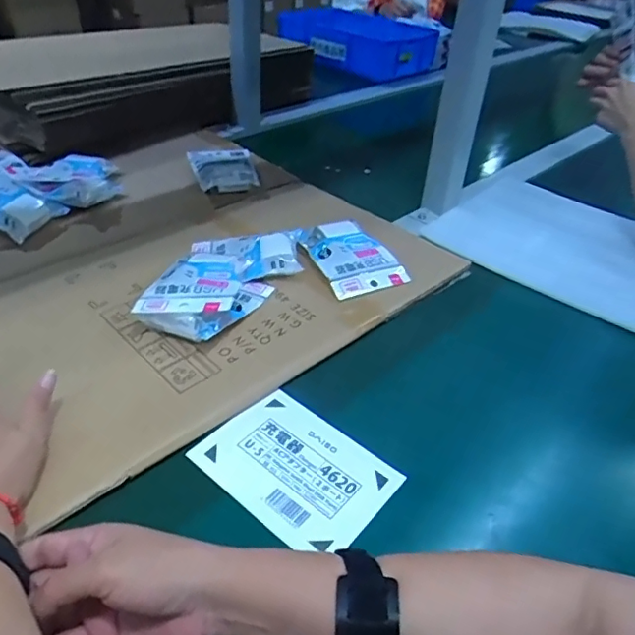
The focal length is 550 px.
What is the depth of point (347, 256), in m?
0.66
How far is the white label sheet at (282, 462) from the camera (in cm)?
45.4
